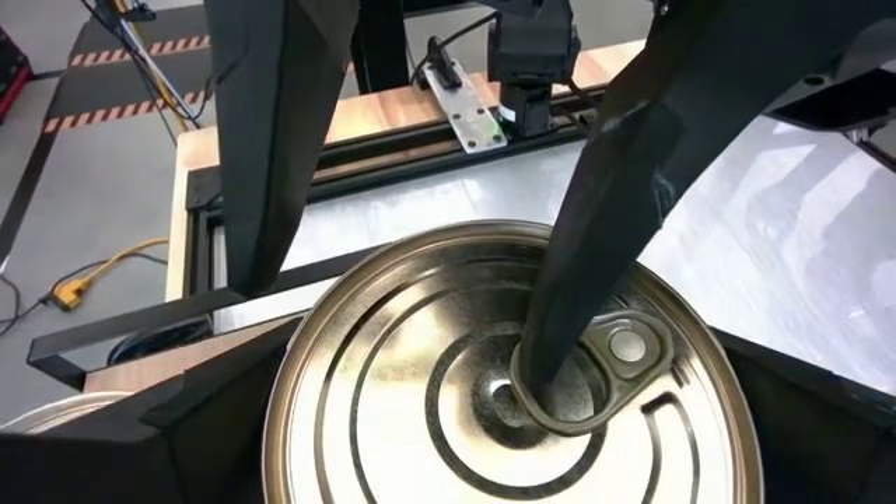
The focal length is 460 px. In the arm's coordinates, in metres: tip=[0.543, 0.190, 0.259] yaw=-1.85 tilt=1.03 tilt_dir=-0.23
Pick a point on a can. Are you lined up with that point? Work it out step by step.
Can: at (399, 426)
Where the gripper would land if lowered vertically: (494, 335)
Gap right in the picture ≈ -0.019 m
Gap up in the picture ≈ -0.026 m
Picture right, in the arm's axes = (cos(yaw), sin(yaw)) = (cos(-1.85), sin(-1.85)) = (-0.276, -0.961)
Picture up, in the arm's axes = (-sin(yaw), cos(yaw)) = (0.961, -0.276)
Move = gap right * picture right + gap up * picture up = -0.019 * (-0.276, -0.961) + (-0.026) * (0.961, -0.276) = (-0.020, 0.025) m
Target = tip + move = (0.543, 0.190) + (-0.020, 0.025) = (0.523, 0.215) m
Distance to move = sqrt((-0.020)^2 + 0.025^2) = 0.032 m
Lined up (within 0.02 m)? 0.032 >= 0.02, so no
